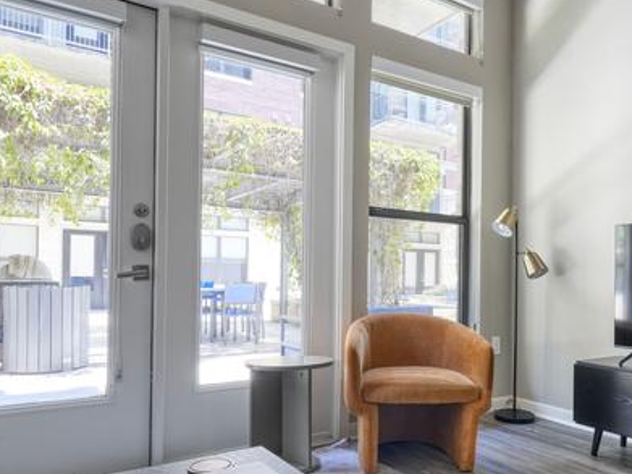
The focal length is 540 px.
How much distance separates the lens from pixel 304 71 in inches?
124

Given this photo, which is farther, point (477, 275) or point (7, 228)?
point (477, 275)

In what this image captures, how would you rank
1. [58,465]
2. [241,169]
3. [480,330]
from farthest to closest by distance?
1. [480,330]
2. [241,169]
3. [58,465]

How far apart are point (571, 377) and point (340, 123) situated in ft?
7.05

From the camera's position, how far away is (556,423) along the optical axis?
324 cm

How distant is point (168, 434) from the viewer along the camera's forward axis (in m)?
2.66

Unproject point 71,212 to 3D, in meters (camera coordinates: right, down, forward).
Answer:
(-1.05, -0.10, 2.57)

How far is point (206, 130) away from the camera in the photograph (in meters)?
2.87

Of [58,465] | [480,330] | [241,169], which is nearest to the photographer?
[58,465]

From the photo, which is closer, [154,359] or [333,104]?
[154,359]

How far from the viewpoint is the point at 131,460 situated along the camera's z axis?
2.59 meters

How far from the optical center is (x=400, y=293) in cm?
344

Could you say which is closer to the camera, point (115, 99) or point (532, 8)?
point (115, 99)

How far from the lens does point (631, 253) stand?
2.66 m

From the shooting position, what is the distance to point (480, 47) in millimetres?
3781

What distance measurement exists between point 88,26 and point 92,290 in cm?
118

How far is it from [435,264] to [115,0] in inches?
90.7

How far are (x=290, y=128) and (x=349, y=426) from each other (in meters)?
1.72

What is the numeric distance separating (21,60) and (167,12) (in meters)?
0.66

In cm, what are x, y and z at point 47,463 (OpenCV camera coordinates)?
(-112, 97, 242)

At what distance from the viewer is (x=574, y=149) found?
3.32 metres

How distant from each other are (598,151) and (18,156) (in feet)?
10.0

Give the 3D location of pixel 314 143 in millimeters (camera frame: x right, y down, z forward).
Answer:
(12, -523, 3128)
